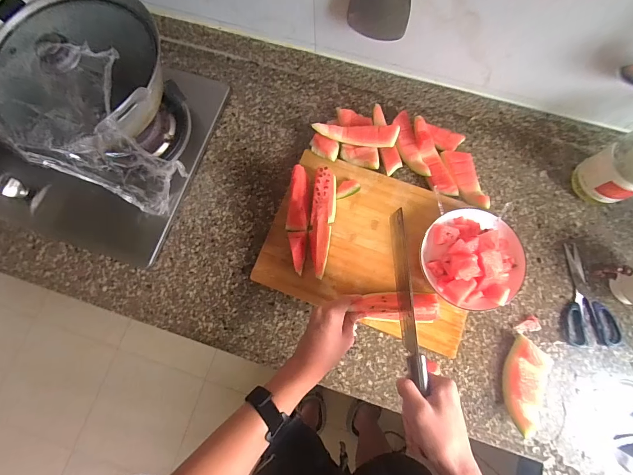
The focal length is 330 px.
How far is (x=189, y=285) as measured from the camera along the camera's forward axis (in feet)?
1.983

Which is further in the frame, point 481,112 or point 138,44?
point 481,112

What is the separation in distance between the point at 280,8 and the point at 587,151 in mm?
648

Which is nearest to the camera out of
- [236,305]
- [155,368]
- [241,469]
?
[241,469]

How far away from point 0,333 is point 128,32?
5.056ft

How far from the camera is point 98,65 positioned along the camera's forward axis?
491 mm

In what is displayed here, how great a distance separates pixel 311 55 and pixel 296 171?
285mm

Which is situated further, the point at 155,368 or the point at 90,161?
the point at 155,368

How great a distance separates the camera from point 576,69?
525mm

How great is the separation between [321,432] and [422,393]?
102.1 centimetres

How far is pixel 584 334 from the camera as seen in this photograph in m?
0.568

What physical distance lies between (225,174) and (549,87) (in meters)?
0.606

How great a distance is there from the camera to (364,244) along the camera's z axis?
59.5cm

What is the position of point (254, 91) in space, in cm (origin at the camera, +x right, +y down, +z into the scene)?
(-13.2, -30.9, 69.3)

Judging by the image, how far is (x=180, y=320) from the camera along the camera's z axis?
587 millimetres

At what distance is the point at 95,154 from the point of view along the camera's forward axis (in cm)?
48.3

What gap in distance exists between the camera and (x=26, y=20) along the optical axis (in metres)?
0.528

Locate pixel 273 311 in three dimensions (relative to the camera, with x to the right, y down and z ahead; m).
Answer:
(-0.079, 0.134, 0.590)

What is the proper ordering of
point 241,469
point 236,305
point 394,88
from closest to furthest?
point 241,469, point 236,305, point 394,88

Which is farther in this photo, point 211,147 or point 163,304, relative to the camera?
point 211,147

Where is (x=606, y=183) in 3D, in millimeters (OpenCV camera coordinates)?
(496, -92, 558)

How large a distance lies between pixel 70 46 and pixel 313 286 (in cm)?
51.3

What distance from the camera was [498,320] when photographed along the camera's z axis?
0.577 meters
